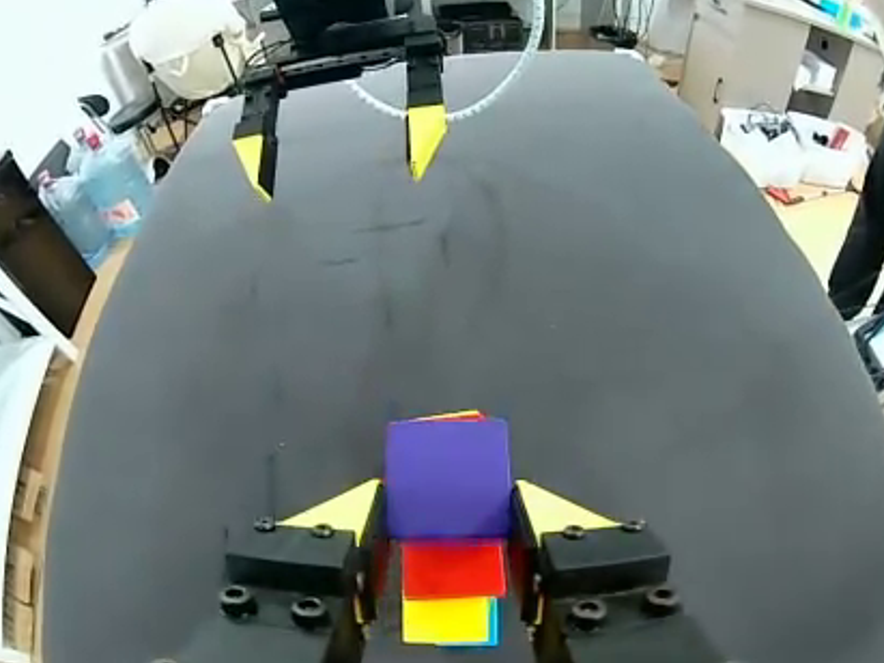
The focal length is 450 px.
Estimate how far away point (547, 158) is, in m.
0.428
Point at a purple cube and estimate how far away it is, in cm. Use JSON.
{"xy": [448, 468], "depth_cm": 10.5}
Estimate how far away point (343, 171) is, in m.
0.443
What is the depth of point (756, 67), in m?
1.346
